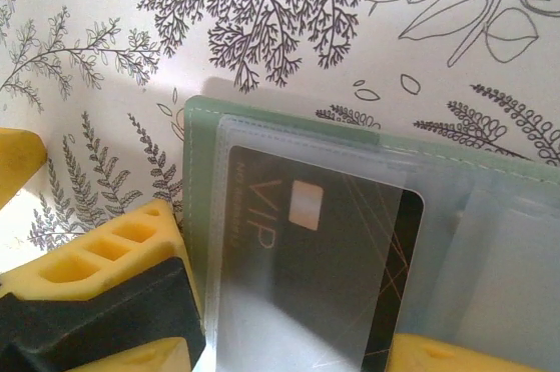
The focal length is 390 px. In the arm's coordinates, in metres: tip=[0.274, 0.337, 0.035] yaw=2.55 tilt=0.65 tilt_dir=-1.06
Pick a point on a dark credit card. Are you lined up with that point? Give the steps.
Dark credit card: at (319, 240)
Where the gripper would land if lowered straight down: (315, 331)
Error right in the image ≈ 0.001 m
Error up in the image ≈ 0.025 m
Image right, in the arm's axes = (cos(yaw), sin(yaw)) = (cos(2.55), sin(2.55)) = (-0.830, 0.558)
Image up, in the arm's axes = (-sin(yaw), cos(yaw)) = (-0.558, -0.830)
Move = error right · image right + error up · image up = 0.001 · (-0.830, 0.558) + 0.025 · (-0.558, -0.830) = (-0.015, -0.020) m
Goal = tip + move = (0.274, 0.337) + (-0.015, -0.020) = (0.259, 0.317) m
Length of the move = √((-0.015)² + (-0.020)²) = 0.025 m
Lined up (within 0.02 m)? 0.025 ≥ 0.02, so no
